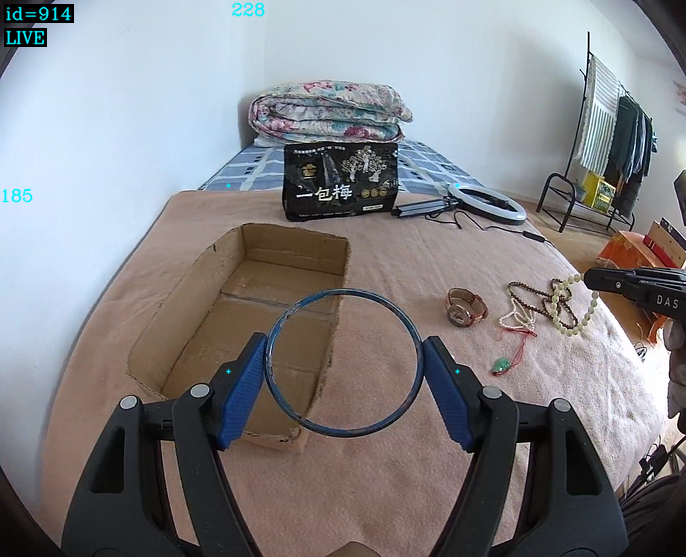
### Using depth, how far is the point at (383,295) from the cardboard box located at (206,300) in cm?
23.0

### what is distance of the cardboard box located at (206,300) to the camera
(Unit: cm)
29.3

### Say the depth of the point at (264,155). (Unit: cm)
96.2

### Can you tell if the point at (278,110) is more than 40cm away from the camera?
yes

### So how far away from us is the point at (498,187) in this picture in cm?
179.8

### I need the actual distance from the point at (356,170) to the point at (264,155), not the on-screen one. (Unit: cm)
64.2

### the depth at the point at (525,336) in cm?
30.0

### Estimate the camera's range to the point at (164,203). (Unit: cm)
50.4

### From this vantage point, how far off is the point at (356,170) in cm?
49.1

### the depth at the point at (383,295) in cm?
35.3

